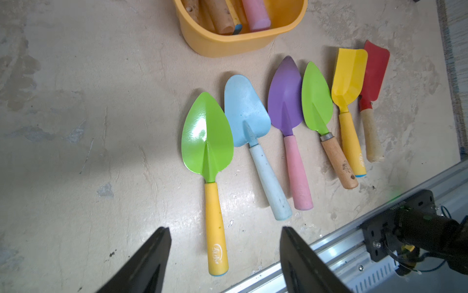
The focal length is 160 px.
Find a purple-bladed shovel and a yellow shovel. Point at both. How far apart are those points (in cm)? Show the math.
Purple-bladed shovel: pixel (285, 106), depth ≈ 25.5 cm
Yellow shovel: pixel (350, 70), depth ≈ 27.4 cm
Gap in the image plane ≈ 13.1 cm
Depth gap = 27.4 - 25.5 = 1.9 cm
Total distance = √(gap in the image plane² + depth gap²) = √(13.1² + 1.9²) = 13.2 cm
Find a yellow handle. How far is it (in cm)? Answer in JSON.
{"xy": [218, 266], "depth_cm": 19.9}
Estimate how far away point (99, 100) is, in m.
0.192
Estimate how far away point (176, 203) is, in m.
0.216
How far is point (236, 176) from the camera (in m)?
0.240
